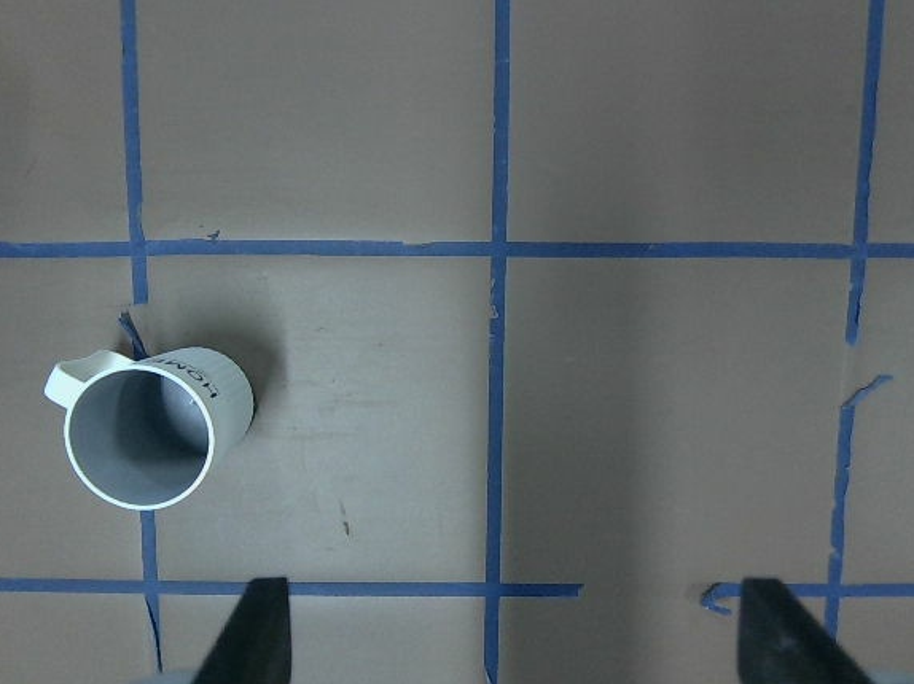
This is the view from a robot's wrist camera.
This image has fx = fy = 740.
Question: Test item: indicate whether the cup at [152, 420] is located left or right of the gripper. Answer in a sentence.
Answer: It's left for the cup at [152, 420].

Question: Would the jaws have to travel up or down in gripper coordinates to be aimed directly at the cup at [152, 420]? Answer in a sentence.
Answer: Move down.

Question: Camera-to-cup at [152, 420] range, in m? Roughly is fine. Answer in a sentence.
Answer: That's 0.50 m.

